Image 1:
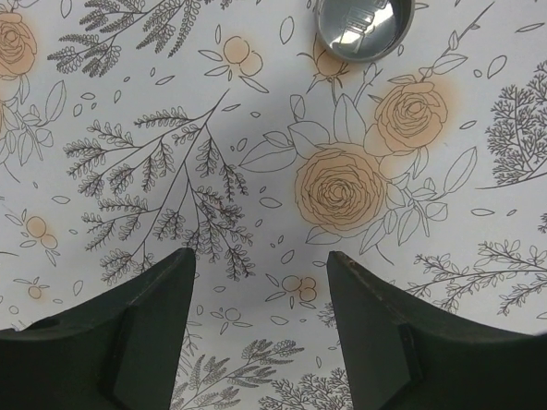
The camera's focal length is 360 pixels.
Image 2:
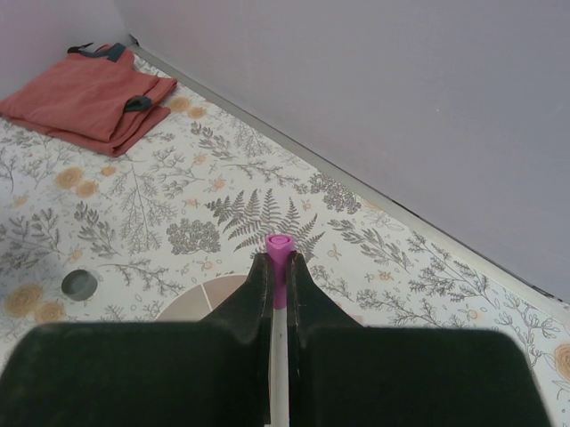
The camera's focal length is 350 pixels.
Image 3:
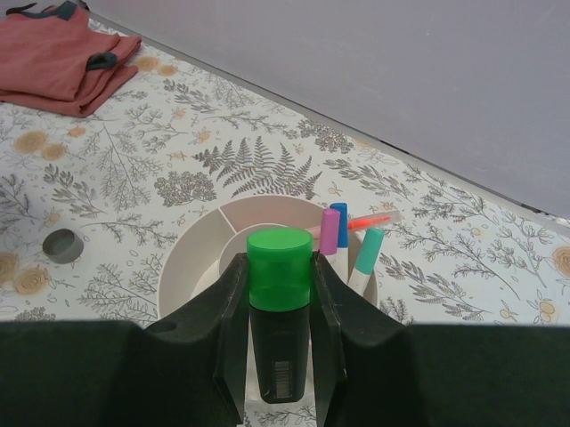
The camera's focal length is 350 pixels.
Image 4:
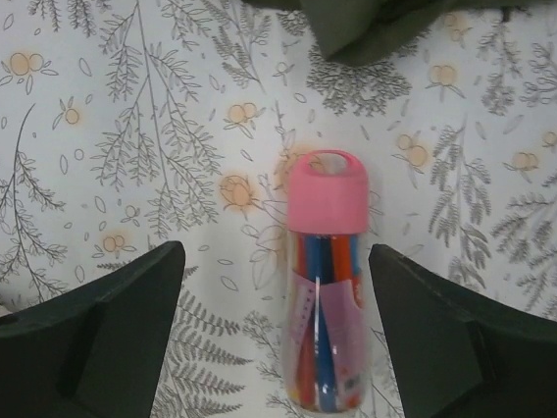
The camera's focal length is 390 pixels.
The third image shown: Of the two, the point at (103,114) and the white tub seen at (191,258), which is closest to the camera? The white tub seen at (191,258) is the nearer one.
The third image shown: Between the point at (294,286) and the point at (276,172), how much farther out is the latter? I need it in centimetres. 28.1cm more distance.
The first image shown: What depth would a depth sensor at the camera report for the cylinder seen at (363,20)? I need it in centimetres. The depth is 13.0cm.
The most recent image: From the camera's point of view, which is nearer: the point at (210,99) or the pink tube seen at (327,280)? The pink tube seen at (327,280), it seems.
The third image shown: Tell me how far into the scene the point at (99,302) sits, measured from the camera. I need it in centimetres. It's roughly 32.4cm from the lens.
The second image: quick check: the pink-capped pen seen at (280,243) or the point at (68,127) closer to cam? The pink-capped pen seen at (280,243) is closest.
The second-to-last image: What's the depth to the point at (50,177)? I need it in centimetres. 40.8cm from the camera.
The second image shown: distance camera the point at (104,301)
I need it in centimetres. About 38.6cm.
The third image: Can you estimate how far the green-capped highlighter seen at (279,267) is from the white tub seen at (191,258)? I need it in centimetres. Looks like 15.9cm.
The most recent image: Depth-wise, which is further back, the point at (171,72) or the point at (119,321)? The farther one is the point at (171,72).
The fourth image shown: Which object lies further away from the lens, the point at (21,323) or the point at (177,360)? The point at (177,360), by depth.
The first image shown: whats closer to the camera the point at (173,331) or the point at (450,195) The point at (173,331) is nearer.
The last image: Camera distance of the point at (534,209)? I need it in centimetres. I'd estimate 22.3cm.
